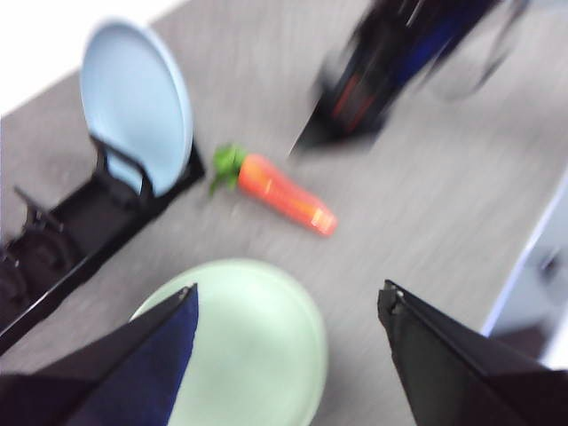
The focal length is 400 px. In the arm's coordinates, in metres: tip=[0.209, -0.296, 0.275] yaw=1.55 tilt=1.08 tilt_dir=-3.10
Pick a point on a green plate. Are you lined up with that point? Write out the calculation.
Green plate: pixel (257, 370)
Going straight down, the gripper lands: below the image
Error right in the image ≈ -0.064 m
Error up in the image ≈ 0.072 m
Image right, in the arm's axes = (cos(yaw), sin(yaw)) = (cos(1.55), sin(1.55)) = (0.021, 1.000)
Image up, in the arm's axes = (-sin(yaw), cos(yaw)) = (-1.000, 0.021)
Move = error right * image right + error up * image up = -0.064 * (0.021, 1.000) + 0.072 * (-1.000, 0.021) = (-0.073, -0.062) m
Target = tip + move = (0.209, -0.296) + (-0.073, -0.062) = (0.136, -0.358) m
Length of the move = sqrt((-0.073)^2 + (-0.062)^2) = 0.096 m
Lined up (within 0.02 m)? 0.096 >= 0.02, so no
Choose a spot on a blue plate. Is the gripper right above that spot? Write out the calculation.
Blue plate: pixel (137, 108)
Going straight down, the gripper lands: below the image
Error right in the image ≈ -0.205 m
Error up in the image ≈ 0.356 m
Image right, in the arm's axes = (cos(yaw), sin(yaw)) = (cos(1.55), sin(1.55)) = (0.021, 1.000)
Image up, in the arm's axes = (-sin(yaw), cos(yaw)) = (-1.000, 0.021)
Move = error right * image right + error up * image up = -0.205 * (0.021, 1.000) + 0.356 * (-1.000, 0.021) = (-0.360, -0.198) m
Target = tip + move = (0.209, -0.296) + (-0.360, -0.198) = (-0.151, -0.494) m
Length of the move = sqrt((-0.360)^2 + (-0.198)^2) = 0.411 m
Lined up (within 0.02 m)? 0.411 >= 0.02, so no
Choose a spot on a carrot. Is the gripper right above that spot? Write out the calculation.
Carrot: pixel (249, 172)
Going straight down, the gripper lands: below the image
Error right in the image ≈ -0.074 m
Error up in the image ≈ 0.290 m
Image right, in the arm's axes = (cos(yaw), sin(yaw)) = (cos(1.55), sin(1.55)) = (0.021, 1.000)
Image up, in the arm's axes = (-sin(yaw), cos(yaw)) = (-1.000, 0.021)
Move = error right * image right + error up * image up = -0.074 * (0.021, 1.000) + 0.290 * (-1.000, 0.021) = (-0.292, -0.068) m
Target = tip + move = (0.209, -0.296) + (-0.292, -0.068) = (-0.083, -0.364) m
Length of the move = sqrt((-0.292)^2 + (-0.068)^2) = 0.300 m
Lined up (within 0.02 m)? 0.300 >= 0.02, so no
